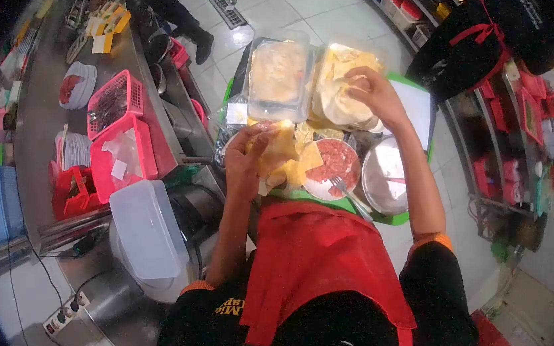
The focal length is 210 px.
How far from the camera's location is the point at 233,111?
0.594m

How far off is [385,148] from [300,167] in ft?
0.903

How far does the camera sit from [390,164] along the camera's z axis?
57.7cm

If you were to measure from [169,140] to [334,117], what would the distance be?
0.546 meters

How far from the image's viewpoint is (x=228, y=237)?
0.346m

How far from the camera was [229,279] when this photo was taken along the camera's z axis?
1.174ft

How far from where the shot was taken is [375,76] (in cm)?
32.5

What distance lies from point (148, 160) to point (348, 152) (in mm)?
602

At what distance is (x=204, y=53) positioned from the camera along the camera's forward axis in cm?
142.2

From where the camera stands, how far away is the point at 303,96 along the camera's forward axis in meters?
0.524

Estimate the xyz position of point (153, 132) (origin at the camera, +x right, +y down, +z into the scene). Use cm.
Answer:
(-43.1, -15.0, 61.2)

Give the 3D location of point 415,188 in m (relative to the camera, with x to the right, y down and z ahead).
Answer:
(0.256, 0.025, 0.317)

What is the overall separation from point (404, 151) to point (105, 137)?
91.1cm

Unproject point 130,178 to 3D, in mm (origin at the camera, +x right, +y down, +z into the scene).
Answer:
(-555, 8, 632)

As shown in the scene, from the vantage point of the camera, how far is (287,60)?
52.7cm

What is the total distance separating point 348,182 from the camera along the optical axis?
0.568m

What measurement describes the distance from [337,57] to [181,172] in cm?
88.7
